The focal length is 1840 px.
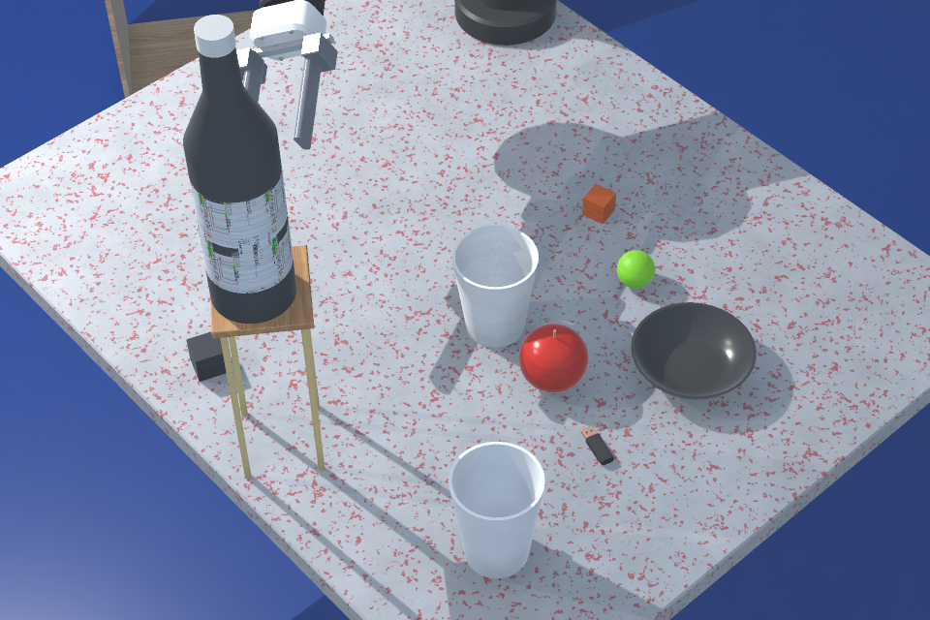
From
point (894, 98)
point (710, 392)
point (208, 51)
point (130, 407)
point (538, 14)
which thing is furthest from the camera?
point (894, 98)

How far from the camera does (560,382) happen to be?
1.783 meters

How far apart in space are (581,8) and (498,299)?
1495mm

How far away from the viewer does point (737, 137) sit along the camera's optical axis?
6.743 ft

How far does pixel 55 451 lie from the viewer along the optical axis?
8.439 ft

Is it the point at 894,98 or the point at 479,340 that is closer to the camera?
the point at 479,340

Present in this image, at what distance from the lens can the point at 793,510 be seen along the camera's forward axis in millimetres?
1745

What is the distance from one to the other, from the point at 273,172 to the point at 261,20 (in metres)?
0.361

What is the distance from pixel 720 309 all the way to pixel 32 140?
4.956ft

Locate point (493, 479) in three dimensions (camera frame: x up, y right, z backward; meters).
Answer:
(-0.154, 0.026, -1.671)

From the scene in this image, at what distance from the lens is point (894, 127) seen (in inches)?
117.24

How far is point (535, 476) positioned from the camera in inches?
64.39

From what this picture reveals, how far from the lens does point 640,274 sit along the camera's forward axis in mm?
1881

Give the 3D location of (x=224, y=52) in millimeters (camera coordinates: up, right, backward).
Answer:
(195, -182, -1388)

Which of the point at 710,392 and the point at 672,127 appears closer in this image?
the point at 710,392

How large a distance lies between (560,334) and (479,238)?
131 mm

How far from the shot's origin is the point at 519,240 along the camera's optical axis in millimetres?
1826
